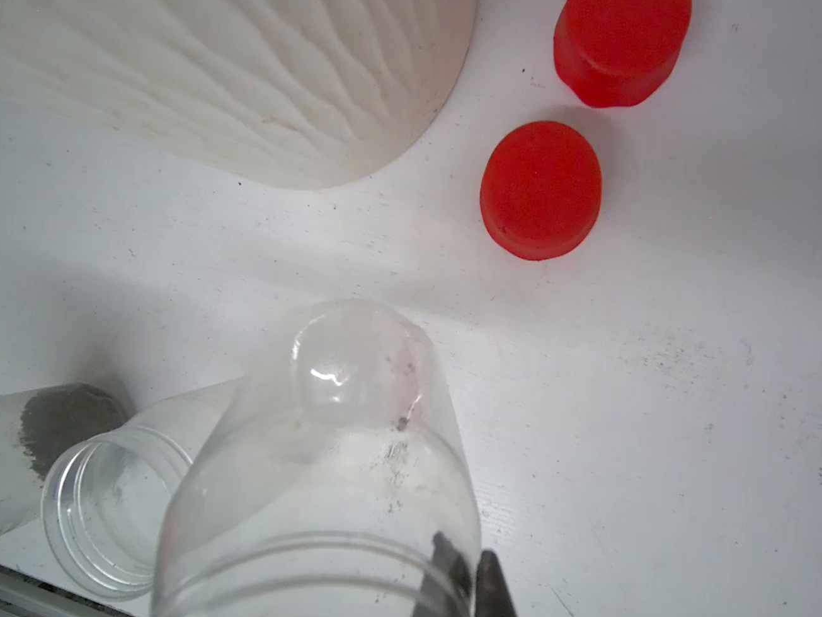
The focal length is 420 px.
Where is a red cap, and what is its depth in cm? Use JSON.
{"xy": [625, 16], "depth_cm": 22.2}
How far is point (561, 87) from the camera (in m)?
0.256
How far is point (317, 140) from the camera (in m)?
0.201
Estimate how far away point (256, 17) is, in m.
0.120
